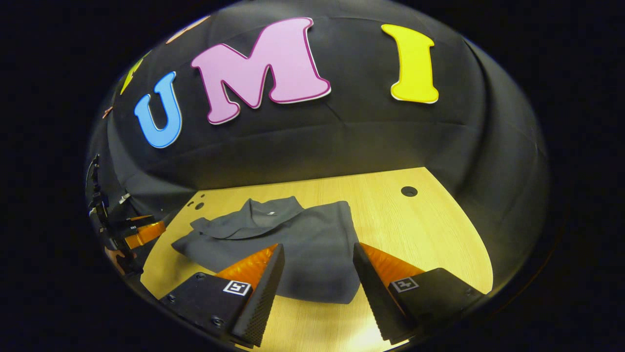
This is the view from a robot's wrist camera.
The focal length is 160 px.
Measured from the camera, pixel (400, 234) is 305 mm away.
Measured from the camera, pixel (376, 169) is 534 mm away.
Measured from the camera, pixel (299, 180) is 593 mm away.
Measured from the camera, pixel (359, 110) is 358 mm away.
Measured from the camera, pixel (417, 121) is 362 mm away.
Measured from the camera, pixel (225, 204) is 560 mm away.
